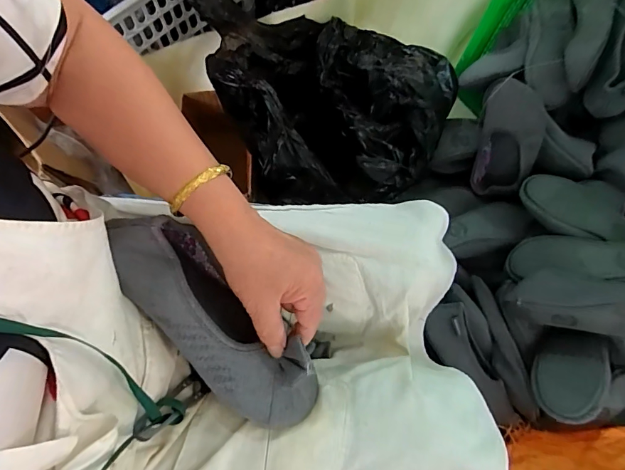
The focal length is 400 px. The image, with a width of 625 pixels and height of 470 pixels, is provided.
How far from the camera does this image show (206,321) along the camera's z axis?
338mm

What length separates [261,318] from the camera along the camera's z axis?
1.073ft

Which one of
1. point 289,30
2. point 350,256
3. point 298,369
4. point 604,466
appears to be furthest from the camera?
point 289,30

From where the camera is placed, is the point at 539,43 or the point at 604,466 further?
the point at 539,43

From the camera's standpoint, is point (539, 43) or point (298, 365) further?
point (539, 43)

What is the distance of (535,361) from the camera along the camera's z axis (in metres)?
0.665

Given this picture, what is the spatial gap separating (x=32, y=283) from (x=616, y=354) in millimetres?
791

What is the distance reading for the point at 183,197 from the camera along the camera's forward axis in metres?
0.312

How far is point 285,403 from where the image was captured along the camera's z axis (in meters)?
0.353

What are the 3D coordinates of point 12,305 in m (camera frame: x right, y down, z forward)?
(-0.149, 0.035, 0.200)

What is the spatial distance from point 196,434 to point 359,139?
1.618ft

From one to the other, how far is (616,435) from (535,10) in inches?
28.60

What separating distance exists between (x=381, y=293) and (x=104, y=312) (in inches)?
9.98

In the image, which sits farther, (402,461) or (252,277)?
(402,461)

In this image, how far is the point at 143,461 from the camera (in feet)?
1.121

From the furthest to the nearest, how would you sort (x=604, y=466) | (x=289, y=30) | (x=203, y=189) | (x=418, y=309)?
1. (x=289, y=30)
2. (x=604, y=466)
3. (x=418, y=309)
4. (x=203, y=189)

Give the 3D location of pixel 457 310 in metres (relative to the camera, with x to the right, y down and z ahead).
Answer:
(0.235, 0.123, 0.654)

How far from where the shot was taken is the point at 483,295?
2.367 ft

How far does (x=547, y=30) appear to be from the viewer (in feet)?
2.375

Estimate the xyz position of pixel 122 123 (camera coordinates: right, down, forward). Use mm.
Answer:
(-141, -83, 298)

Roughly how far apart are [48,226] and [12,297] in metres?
0.042

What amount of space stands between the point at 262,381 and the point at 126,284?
0.462 ft

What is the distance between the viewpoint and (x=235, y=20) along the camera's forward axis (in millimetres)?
779
